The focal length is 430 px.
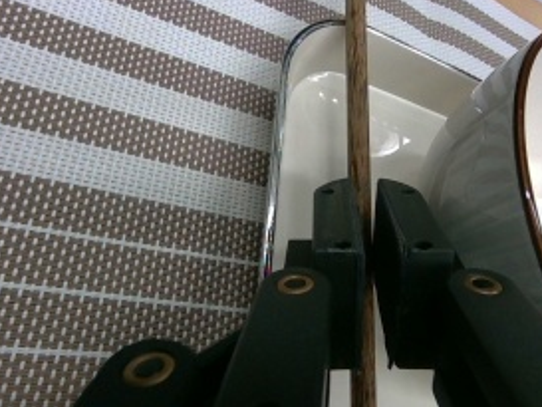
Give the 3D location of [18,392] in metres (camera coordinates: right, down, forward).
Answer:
(-0.050, 0.038, 0.092)

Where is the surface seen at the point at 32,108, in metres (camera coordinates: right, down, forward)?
(-0.057, -0.023, 0.111)

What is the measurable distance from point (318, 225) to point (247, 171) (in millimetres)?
47

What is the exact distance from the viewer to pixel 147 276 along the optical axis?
109 mm

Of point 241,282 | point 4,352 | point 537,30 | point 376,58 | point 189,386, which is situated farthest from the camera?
point 537,30

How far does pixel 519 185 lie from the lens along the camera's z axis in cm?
7.1

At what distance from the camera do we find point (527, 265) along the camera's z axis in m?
0.069

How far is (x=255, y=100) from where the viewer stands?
0.448ft

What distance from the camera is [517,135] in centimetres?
7.5

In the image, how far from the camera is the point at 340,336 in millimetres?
80

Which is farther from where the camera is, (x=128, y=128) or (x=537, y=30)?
(x=537, y=30)

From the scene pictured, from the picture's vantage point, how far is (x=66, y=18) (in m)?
0.121

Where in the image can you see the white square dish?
[284, 141]

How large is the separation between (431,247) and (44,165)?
0.293 feet

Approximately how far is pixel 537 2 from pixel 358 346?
0.257 meters

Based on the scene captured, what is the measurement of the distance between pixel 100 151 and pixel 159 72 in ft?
0.098

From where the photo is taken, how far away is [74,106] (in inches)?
4.52

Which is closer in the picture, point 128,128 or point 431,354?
point 431,354
